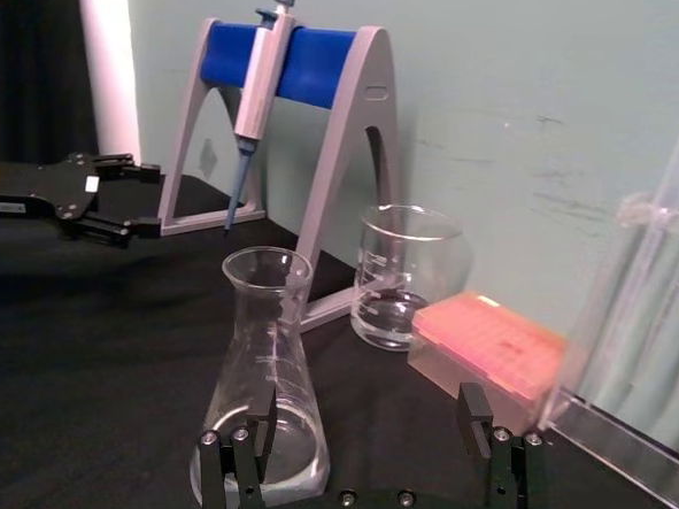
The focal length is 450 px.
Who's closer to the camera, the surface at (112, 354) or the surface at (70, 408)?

The surface at (70, 408).

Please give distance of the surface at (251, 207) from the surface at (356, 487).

~49.0 cm.

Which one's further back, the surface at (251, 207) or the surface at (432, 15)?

The surface at (251, 207).

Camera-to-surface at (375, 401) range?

~36.4 cm.

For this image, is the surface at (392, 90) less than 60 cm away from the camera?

Yes.

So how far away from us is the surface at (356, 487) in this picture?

~29.0 cm.

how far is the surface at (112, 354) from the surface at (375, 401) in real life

~22.3 cm.

